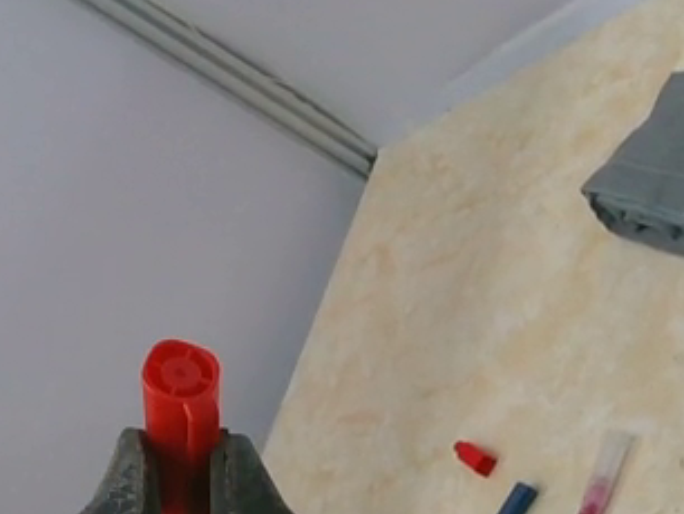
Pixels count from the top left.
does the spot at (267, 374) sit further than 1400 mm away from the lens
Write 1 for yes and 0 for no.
0

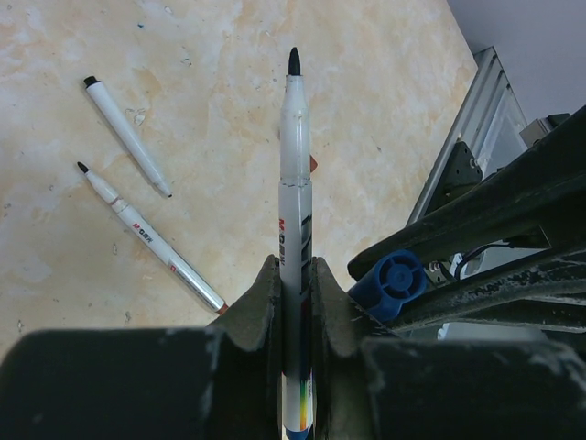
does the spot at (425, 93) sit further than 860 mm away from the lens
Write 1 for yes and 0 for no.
0

